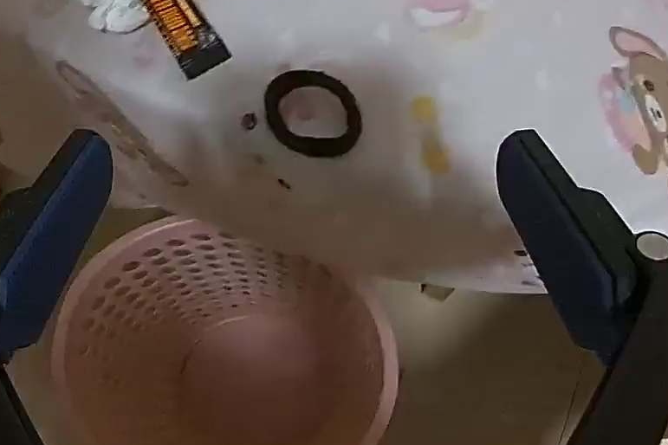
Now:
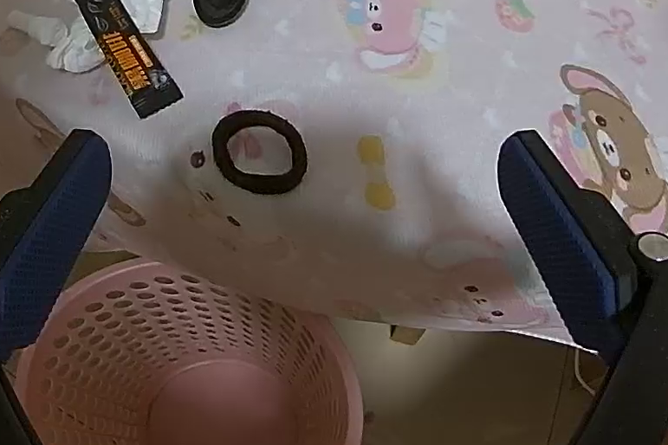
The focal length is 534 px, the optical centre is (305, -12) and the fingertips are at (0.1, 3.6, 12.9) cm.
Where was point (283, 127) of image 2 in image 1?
[336, 88]
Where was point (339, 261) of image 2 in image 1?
[389, 224]
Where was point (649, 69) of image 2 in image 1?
out of view
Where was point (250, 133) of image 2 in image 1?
[303, 94]
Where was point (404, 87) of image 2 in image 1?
[454, 46]
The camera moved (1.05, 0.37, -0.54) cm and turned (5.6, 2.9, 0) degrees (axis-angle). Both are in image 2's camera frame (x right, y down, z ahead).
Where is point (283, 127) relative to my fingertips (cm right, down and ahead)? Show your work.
Match in image 1: (336, 88)
Lens distortion: small
Corrected for the turn = (336, 88) rotated by (-5.6, -2.9, 0) degrees = (309, 143)
Parallax in x = 309 - 283 = 26 px
Pixels from centre = 309 - 305 = 4 px
Depth = (focal length × move right - pixels from centre × move ahead) / parallax = (534 × 1.05 - 4 × (-0.54)) / 26 = (560.7 - (-2.16)) / 26 = 562.86 / 26 = 21.6 cm
Right of the camera ≈ -0.9 cm
Down from the camera ≈ 5.8 cm
Offset = (right, down, depth) - fingertips = (-0.9, 5.8, 21.6) - (0.1, 3.6, 12.9) = (-1.0, 2.2, 8.7) cm
Between the fingers? no
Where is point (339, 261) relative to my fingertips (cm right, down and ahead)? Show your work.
Match in image 1: (389, 224)
Lens distortion: too large to triangulate
Estimated depth ≈ 19.2 cm
Right of the camera ≈ 1.3 cm
Down from the camera ≈ 10.8 cm
Offset = (right, down, depth) - fingertips = (1.3, 10.8, 19.2) - (0.1, 3.6, 12.9) = (1.2, 7.2, 6.3) cm
Between the fingers? no
